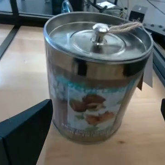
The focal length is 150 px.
how much do we translate the arm in the plane normal to the approach direction to target the lidded tin seen at (98,75)
(Unit: metres) No need to be exact. Digits only. Use signs: + is right and down.
(-0.01, -0.03)
